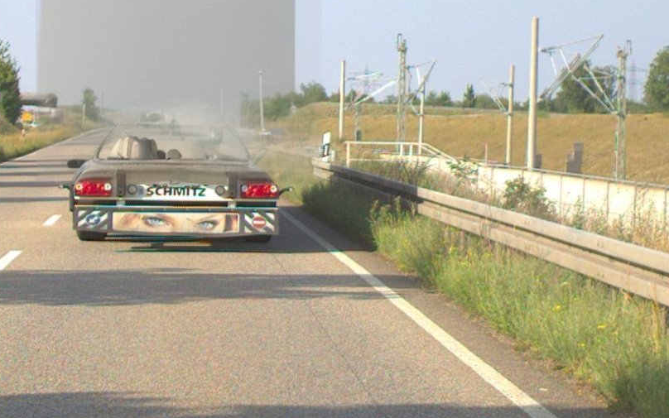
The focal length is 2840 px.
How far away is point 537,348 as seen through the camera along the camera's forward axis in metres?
19.2

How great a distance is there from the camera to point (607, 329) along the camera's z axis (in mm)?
17476

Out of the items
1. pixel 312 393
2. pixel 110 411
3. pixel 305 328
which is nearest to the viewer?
pixel 110 411

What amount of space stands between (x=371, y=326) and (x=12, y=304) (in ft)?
10.7

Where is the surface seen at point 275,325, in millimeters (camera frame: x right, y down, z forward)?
(-442, 860, 21122)

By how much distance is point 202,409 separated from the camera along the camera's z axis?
15.0 meters

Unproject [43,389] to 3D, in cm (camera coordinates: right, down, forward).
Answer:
(-163, 100, 1587)

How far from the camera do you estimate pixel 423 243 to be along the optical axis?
3004cm

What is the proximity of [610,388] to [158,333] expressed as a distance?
472cm

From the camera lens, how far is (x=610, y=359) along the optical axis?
15845 millimetres

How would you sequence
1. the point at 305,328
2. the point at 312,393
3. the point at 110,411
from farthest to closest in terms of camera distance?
the point at 305,328
the point at 312,393
the point at 110,411

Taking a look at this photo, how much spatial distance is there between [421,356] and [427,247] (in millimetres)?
9640

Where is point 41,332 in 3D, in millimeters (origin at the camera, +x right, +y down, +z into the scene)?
(-2056, 864, 19910)

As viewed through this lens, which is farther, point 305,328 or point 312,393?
point 305,328

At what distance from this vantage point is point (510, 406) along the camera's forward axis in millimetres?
15266

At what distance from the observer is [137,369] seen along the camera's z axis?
17.3 meters

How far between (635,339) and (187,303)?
785cm

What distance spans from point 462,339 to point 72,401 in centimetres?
539

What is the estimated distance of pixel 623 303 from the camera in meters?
18.4

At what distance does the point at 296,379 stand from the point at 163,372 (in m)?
0.87

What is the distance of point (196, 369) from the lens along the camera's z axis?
682 inches
